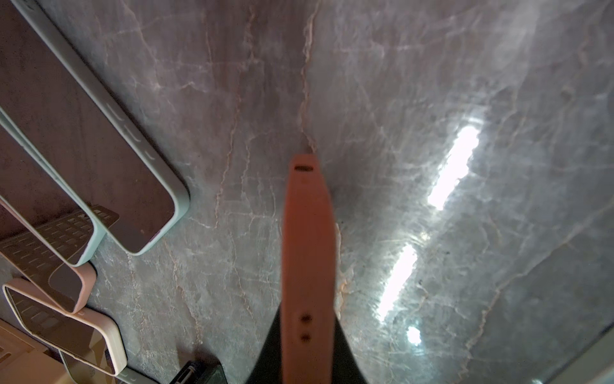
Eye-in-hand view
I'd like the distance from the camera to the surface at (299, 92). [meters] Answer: about 0.099 meters
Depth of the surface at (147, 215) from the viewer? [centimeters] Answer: about 13.8 centimeters
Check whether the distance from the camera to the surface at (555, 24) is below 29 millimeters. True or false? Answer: false
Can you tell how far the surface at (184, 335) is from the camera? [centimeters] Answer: about 19.3 centimeters
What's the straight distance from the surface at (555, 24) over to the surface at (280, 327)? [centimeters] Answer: about 13.1 centimeters
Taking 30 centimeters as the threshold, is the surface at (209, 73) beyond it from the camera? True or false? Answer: false
